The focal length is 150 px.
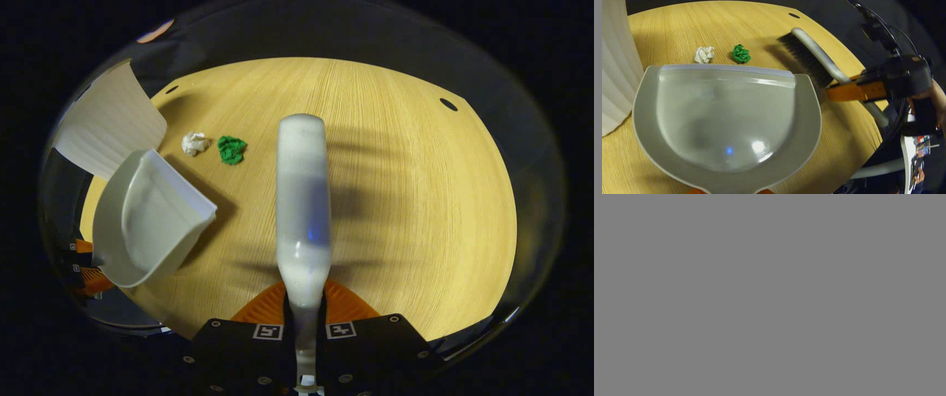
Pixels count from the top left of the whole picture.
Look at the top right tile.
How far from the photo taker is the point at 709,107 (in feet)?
0.490

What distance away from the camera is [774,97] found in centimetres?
17.9

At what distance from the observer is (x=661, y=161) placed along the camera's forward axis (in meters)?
0.087

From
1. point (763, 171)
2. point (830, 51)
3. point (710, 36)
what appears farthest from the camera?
point (830, 51)

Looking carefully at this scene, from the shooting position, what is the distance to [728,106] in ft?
0.514

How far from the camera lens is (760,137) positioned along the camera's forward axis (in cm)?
15.5

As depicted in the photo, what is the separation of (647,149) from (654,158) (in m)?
0.011

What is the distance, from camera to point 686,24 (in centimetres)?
28.6

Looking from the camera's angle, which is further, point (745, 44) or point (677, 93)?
point (745, 44)

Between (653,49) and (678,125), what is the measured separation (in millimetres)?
208

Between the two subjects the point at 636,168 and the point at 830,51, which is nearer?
the point at 636,168

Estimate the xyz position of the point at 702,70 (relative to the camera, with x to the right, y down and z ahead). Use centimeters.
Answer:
(-7.9, -3.7, 15.4)

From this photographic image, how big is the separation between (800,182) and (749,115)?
14.0 centimetres

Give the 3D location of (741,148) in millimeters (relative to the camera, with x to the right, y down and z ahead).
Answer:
(-32, 61, 142)

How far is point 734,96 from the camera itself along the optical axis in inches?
6.43

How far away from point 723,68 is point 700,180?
136 mm

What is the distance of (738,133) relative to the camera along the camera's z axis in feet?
0.489
